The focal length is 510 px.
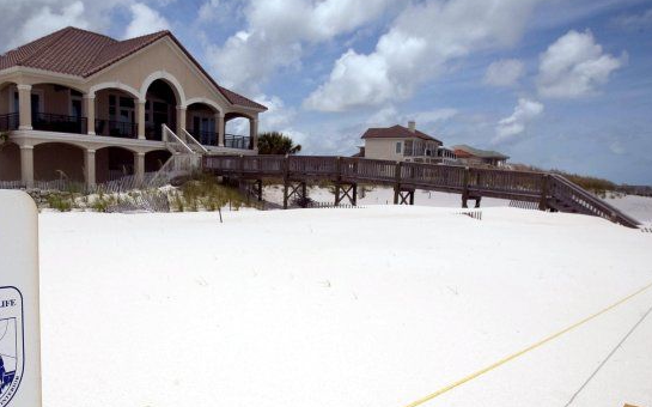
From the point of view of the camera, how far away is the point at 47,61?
2664 cm

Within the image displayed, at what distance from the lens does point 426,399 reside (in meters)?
3.86

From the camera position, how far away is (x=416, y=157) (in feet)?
202

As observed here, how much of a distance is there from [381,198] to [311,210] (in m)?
20.2

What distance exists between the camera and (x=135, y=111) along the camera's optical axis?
31870 mm

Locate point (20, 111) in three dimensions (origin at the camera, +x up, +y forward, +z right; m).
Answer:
(4.82, 24.83, -15.91)

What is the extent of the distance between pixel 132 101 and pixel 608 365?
1273 inches

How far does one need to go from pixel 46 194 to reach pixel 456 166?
1821 cm

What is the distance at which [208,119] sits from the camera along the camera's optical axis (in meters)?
37.6

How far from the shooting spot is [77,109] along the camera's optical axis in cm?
2955

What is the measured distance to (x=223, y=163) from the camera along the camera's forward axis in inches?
1137

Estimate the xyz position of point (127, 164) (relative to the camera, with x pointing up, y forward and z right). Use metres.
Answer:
(2.59, 32.18, -13.16)

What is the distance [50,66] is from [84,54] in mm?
3935

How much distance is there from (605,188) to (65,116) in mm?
57846

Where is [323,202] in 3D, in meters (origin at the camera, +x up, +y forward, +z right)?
(-0.01, 31.84, -0.35)

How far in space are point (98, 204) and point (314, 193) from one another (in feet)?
65.6

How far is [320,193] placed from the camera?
3651cm

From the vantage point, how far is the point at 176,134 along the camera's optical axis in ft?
107
